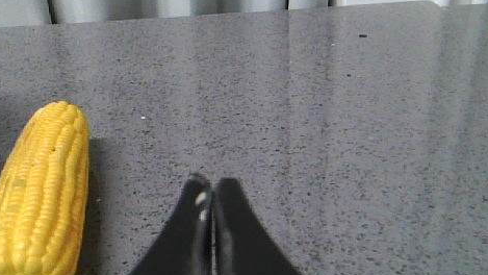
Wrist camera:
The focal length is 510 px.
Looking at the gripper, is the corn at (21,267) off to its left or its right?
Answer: left
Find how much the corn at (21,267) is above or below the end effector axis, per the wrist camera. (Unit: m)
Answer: down by 0.088
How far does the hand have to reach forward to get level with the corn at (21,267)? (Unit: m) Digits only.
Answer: 0.086
